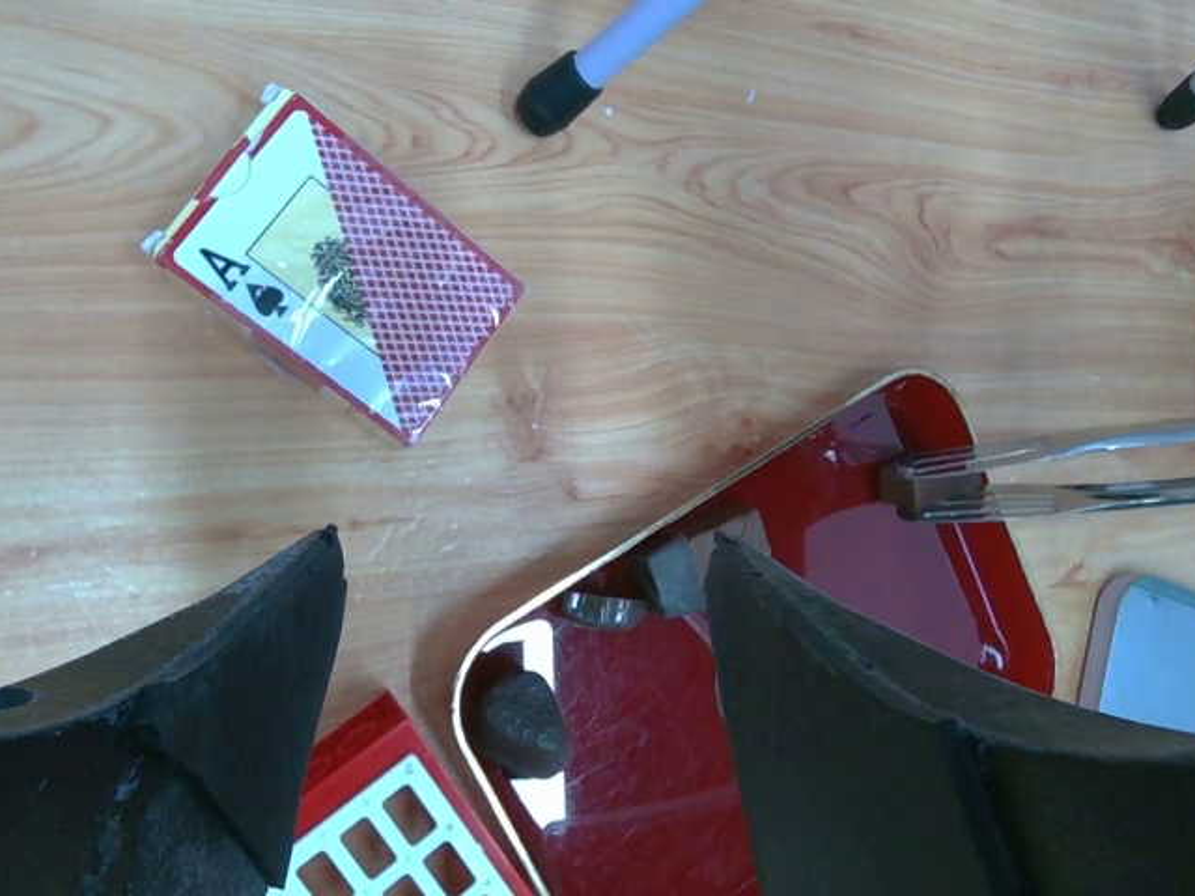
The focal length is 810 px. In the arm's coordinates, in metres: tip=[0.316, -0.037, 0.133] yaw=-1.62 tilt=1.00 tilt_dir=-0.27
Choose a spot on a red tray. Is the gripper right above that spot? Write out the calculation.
Red tray: pixel (630, 826)
Going straight down, the gripper lands at: (400, 531)
Gap right in the image ≈ 0.085 m
Gap up in the image ≈ -0.105 m
Image right, in the arm's axes = (cos(yaw), sin(yaw)) = (cos(-1.62), sin(-1.62)) = (-0.049, -0.999)
Image up, in the arm's axes = (-sin(yaw), cos(yaw)) = (0.999, -0.049)
Move = gap right × image right + gap up × image up = 0.085 × (-0.049, -0.999) + (-0.105) × (0.999, -0.049) = (-0.109, -0.080) m
New position = tip + move = (0.316, -0.037) + (-0.109, -0.080) = (0.207, -0.117) m
Distance to move = √((-0.109)² + (-0.080)²) = 0.135 m
Lined up (within 0.02 m)? 0.135 ≥ 0.02, so no
